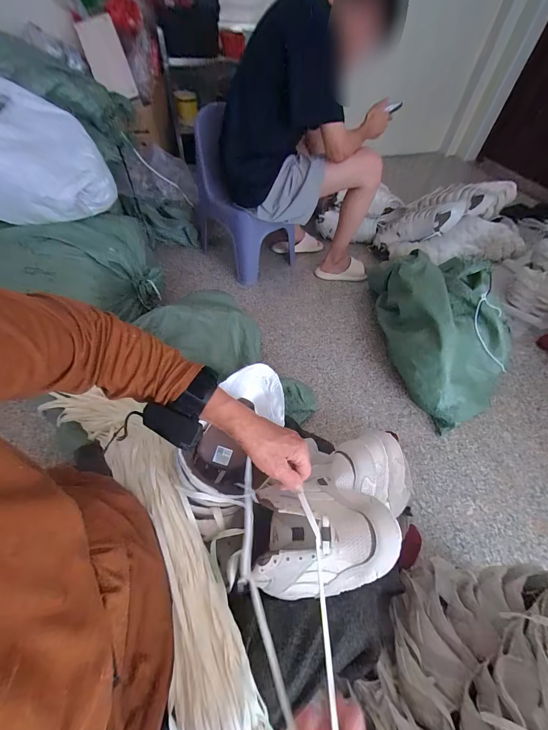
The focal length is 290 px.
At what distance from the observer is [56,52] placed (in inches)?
58.60

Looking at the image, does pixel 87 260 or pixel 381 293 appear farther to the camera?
pixel 381 293

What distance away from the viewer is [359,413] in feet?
3.288

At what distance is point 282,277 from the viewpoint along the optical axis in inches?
55.53

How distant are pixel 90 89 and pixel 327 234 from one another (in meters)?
1.214

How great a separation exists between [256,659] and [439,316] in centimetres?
97.4

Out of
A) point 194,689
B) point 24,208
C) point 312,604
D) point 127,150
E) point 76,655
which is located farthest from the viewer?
point 127,150

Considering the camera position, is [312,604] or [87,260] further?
[87,260]

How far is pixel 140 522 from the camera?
390 millimetres

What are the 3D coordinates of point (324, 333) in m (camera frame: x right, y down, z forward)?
(0.214, -0.133, 1.211)

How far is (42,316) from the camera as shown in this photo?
27.3 cm

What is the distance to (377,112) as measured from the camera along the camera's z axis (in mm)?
1014

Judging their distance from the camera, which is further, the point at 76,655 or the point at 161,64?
the point at 161,64

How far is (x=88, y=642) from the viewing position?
23.6cm

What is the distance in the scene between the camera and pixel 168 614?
1.081 feet

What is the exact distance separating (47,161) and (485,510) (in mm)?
1703

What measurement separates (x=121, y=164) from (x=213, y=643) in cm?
174.1

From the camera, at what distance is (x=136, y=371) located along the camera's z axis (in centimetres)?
33.0

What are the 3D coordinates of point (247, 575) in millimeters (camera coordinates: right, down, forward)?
(-33, 270, 368)

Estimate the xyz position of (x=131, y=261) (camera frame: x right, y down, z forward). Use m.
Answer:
(-0.498, -0.364, 1.005)

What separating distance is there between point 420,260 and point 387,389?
49.4cm

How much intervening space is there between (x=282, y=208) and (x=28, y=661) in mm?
1206

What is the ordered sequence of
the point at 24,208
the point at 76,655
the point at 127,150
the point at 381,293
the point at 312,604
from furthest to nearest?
1. the point at 127,150
2. the point at 381,293
3. the point at 24,208
4. the point at 312,604
5. the point at 76,655
